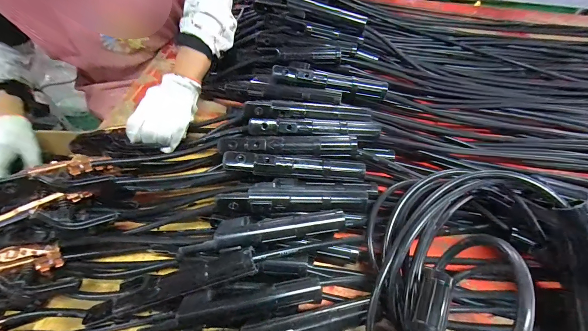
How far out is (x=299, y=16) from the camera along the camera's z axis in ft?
1.798

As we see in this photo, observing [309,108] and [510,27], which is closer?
[309,108]

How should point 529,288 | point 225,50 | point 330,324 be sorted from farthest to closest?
point 225,50, point 330,324, point 529,288

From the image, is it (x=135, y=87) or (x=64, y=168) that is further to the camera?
(x=135, y=87)

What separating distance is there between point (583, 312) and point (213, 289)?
0.382 m

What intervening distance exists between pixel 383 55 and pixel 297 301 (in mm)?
493

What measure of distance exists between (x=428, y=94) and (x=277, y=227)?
470 millimetres

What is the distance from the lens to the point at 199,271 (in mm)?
303

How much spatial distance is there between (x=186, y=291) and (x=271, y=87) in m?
0.325

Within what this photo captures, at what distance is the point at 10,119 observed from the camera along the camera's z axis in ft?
1.897

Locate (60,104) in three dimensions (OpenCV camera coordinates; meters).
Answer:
(-1.139, -0.297, 1.382)

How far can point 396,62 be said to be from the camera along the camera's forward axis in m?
0.592

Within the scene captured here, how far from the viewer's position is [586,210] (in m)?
0.276

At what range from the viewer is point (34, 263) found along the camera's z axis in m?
0.321

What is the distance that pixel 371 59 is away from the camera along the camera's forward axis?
576 millimetres

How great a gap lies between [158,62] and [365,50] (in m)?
0.489

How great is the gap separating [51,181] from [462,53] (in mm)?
846

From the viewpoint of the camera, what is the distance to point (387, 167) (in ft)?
1.343

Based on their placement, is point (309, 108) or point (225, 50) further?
point (225, 50)

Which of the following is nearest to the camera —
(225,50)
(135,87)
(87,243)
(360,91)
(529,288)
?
(529,288)

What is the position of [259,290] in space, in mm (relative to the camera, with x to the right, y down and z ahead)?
(-39, 138, 313)

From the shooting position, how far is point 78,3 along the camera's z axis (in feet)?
1.944

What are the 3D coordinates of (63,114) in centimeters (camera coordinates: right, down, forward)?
(-115.7, -25.7, 142.2)
